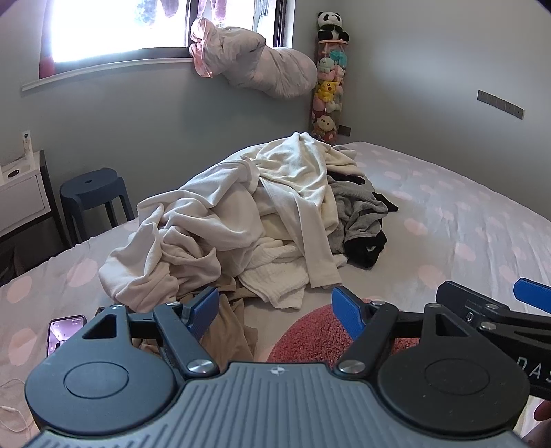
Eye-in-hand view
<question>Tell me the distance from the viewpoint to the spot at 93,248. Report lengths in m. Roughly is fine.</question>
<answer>0.4 meters</answer>
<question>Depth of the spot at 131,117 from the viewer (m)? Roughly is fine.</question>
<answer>1.1 meters</answer>
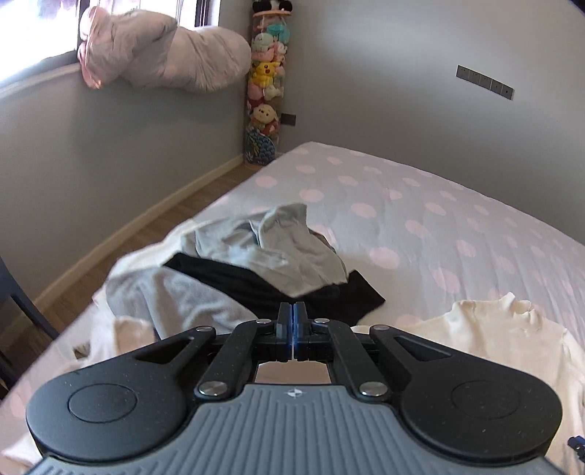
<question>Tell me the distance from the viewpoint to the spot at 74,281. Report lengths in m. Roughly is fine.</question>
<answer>1.0 meters</answer>
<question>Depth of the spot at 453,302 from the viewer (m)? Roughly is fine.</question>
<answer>0.5 meters</answer>
